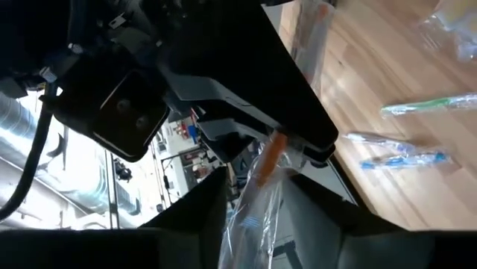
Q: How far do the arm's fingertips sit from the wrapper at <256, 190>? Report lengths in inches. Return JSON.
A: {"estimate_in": 0.3}
